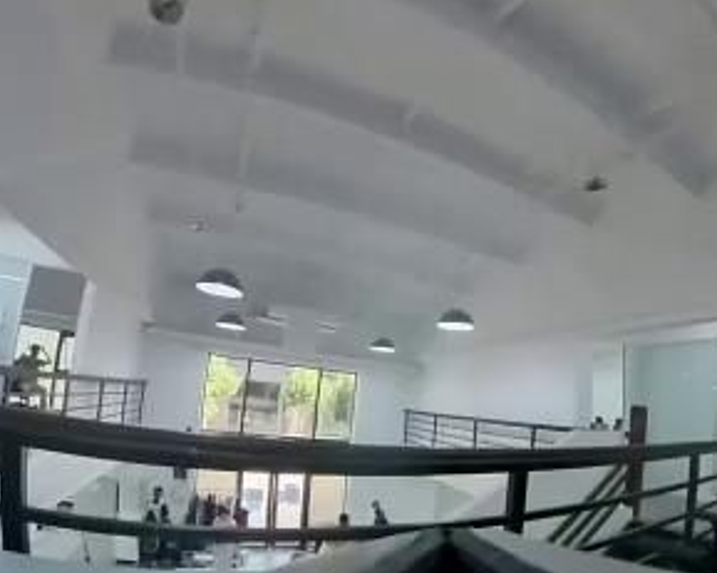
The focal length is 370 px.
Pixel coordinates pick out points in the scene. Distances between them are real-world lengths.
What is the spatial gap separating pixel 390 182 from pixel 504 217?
61.97 inches

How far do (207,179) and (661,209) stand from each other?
550.5 cm

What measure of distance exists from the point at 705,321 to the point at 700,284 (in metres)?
0.408

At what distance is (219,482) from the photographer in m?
6.708

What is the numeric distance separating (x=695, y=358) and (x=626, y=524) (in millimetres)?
2891

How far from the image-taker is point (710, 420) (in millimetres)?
3556

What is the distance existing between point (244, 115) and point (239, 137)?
0.367 meters

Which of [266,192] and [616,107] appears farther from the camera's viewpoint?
[266,192]

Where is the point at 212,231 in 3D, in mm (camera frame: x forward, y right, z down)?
(5660, -2178, -834)

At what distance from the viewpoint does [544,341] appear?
4802 millimetres

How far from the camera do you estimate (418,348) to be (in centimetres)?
714.4

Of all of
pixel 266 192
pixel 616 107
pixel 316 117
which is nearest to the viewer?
pixel 616 107

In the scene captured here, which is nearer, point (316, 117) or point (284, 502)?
point (316, 117)

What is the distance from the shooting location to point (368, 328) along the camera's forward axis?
730.2 cm

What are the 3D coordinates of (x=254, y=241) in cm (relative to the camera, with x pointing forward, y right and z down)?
(573.5, -155.6, -67.8)

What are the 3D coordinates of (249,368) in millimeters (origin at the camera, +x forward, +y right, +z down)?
(6768, -2010, 1441)

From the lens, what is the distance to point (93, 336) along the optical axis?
485.6cm

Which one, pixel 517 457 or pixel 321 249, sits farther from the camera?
pixel 321 249

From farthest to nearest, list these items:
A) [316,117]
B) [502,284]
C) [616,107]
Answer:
[502,284] → [316,117] → [616,107]

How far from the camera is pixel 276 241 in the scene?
226.65 inches

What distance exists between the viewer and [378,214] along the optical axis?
5008 mm

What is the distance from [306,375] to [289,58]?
5.282 meters

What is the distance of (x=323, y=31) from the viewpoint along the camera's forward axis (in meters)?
2.770
